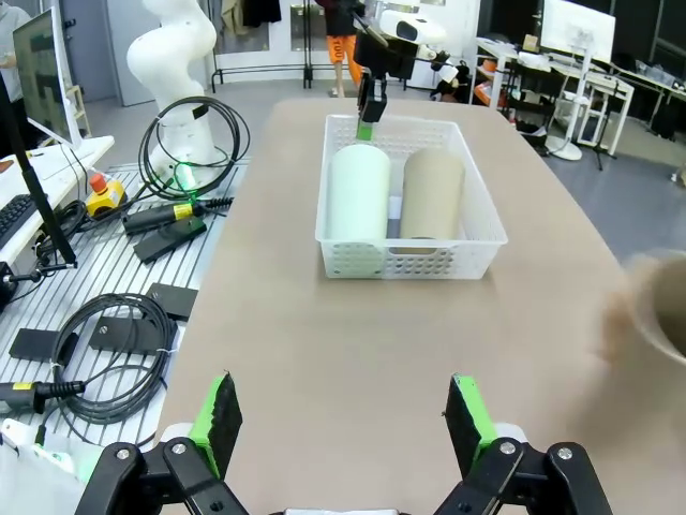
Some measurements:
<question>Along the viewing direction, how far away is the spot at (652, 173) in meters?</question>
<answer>2.714 metres</answer>
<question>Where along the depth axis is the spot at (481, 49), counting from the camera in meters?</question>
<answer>2.969 metres</answer>
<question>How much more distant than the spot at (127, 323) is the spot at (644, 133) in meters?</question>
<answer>2.924 metres</answer>
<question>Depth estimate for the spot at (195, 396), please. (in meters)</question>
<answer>0.344 metres</answer>
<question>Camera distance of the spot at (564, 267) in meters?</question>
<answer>0.485 metres</answer>
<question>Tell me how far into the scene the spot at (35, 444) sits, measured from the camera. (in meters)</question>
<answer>0.354 metres</answer>
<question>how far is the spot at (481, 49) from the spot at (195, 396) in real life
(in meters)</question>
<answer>3.634 metres</answer>
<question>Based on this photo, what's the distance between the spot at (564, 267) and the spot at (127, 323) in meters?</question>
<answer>0.672 metres</answer>
